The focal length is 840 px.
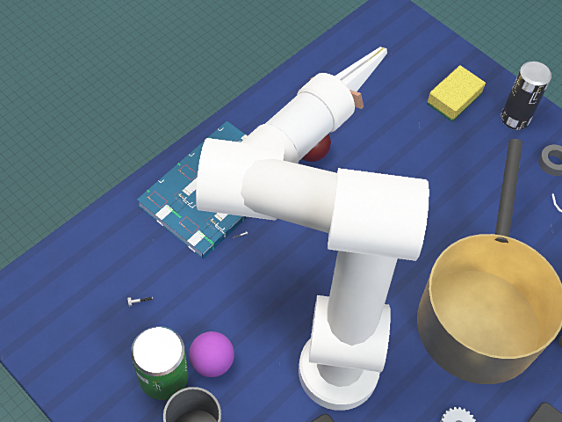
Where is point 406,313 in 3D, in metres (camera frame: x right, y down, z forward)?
(0.198, 0.162, 1.331)

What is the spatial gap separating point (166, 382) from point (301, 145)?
1.280 feet

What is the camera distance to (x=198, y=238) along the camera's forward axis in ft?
4.47

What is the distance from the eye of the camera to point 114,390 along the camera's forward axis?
1248mm

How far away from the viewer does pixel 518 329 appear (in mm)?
1321

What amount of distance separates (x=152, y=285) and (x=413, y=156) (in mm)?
510

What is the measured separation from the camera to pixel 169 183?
1414 mm

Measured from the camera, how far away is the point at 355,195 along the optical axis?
2.957 feet

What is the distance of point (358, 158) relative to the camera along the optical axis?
1480mm

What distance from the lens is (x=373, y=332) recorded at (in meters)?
1.10

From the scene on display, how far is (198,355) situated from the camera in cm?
121.9

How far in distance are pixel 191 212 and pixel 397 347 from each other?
397mm

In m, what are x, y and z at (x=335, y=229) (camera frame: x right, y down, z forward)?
(0.059, 0.019, 0.904)

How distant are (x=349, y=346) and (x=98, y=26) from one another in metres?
1.74

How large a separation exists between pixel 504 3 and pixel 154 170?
163.2 centimetres

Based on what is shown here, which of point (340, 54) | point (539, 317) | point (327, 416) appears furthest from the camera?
point (340, 54)

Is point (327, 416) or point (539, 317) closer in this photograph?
point (327, 416)

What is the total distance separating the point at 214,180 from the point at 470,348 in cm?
44.8

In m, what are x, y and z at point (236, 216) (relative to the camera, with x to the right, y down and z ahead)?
(-0.073, 0.009, 1.386)

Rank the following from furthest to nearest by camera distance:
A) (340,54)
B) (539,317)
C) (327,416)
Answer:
(340,54) → (539,317) → (327,416)

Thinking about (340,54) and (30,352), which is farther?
(340,54)

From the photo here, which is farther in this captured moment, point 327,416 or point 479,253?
point 479,253

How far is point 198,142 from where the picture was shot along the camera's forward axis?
148.3cm
